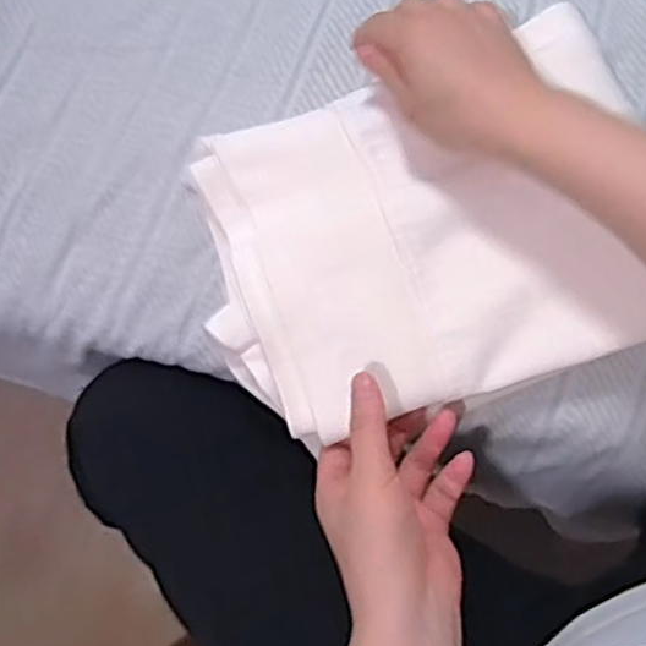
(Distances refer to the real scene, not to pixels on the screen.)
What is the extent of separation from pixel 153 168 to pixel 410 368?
0.805 ft

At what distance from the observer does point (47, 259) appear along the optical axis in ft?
1.903

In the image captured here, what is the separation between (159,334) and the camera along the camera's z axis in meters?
0.566

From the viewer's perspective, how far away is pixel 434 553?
0.432 metres

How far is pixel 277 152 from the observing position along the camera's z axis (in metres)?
0.509

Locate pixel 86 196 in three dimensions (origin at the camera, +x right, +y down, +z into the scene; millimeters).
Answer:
(-166, -96, 579)

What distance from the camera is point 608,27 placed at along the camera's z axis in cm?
52.7

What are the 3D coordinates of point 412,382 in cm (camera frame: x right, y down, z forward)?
(5.8, 3.4, 47.9)

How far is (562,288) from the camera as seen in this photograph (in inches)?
17.98

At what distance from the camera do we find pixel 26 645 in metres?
1.133

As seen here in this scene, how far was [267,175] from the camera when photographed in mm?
509

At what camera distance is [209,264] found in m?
0.563

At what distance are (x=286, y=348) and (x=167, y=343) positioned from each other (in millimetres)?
118

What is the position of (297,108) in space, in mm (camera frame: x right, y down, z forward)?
(-17, -162, 563)

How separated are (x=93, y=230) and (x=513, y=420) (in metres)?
0.325
